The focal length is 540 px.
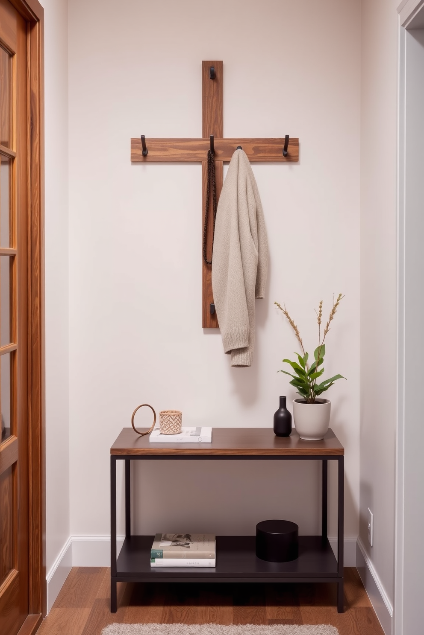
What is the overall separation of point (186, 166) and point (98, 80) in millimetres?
534

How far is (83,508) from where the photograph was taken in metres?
2.42

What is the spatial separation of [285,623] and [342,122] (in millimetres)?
2015

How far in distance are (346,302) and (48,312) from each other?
4.12 ft

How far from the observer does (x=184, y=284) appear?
7.86 ft

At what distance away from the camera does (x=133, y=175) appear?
2.39 metres

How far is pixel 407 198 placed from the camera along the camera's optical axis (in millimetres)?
1745

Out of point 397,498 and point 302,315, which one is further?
point 302,315

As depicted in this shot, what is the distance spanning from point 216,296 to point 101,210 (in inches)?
25.5

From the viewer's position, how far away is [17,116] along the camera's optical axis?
6.10ft

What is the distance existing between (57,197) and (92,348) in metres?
0.66

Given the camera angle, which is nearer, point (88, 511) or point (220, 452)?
point (220, 452)

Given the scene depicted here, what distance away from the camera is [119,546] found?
243 cm

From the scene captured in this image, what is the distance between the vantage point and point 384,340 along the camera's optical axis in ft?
6.45

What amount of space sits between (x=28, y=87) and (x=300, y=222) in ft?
3.93

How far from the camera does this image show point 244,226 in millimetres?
2223

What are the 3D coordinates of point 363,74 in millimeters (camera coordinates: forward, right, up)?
(2307, 641, 1032)

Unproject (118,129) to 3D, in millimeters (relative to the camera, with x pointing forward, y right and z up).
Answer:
(2377, -409, 823)

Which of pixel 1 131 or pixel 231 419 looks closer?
pixel 1 131

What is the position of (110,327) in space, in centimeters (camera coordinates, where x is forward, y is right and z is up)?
(240, -45, -4)

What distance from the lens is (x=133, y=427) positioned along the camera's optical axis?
2146mm
